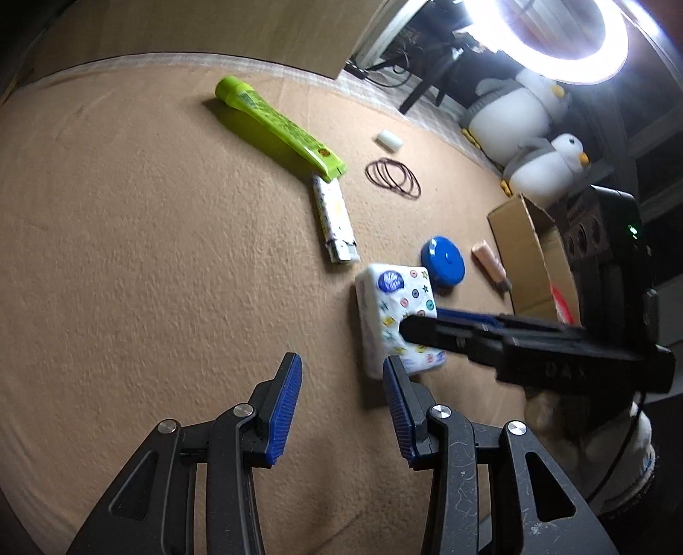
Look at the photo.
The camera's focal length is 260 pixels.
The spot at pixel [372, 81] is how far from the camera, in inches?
around 13.4in

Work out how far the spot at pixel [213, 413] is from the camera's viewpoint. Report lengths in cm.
around 12.3cm

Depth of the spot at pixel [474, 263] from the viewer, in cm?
around 27.5cm

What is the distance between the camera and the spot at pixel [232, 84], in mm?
around 173mm

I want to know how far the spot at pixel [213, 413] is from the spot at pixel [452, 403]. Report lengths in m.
around 0.185m

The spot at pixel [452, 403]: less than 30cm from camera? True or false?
true

